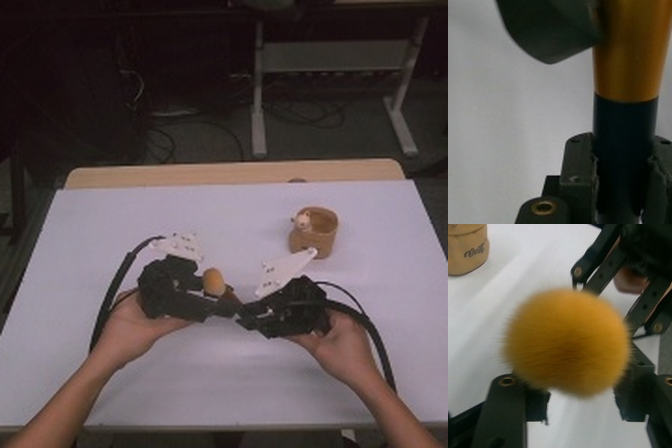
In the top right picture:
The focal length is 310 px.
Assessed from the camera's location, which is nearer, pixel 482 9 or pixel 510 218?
pixel 510 218

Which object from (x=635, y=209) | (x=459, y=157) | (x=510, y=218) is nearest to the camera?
(x=635, y=209)

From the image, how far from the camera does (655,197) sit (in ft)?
0.25

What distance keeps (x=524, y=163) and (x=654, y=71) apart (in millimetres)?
141

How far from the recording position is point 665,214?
2.75 inches

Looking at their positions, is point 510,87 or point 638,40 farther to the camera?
point 510,87

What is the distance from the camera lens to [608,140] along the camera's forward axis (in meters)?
0.08

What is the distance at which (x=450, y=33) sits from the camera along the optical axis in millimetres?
266

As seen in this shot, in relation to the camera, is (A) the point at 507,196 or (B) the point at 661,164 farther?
(A) the point at 507,196

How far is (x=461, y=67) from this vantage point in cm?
24.5

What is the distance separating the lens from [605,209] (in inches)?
3.51

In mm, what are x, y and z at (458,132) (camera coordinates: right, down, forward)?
(-68, 14, 214)

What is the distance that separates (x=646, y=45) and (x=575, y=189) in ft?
0.12

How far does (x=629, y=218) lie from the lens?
0.292 ft

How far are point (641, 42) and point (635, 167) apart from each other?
35 millimetres

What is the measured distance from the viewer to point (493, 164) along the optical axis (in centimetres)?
19.9

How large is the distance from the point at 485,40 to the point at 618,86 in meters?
0.21

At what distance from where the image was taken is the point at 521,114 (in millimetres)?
218

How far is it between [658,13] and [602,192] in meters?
0.05

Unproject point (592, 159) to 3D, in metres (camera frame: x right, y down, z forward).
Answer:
(0.009, 0.013, 0.086)

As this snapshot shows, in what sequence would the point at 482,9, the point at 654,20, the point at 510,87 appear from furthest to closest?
1. the point at 482,9
2. the point at 510,87
3. the point at 654,20

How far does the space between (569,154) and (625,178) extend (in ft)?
0.06

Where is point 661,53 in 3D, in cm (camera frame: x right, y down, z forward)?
(2.3, -1.3, 6.8)
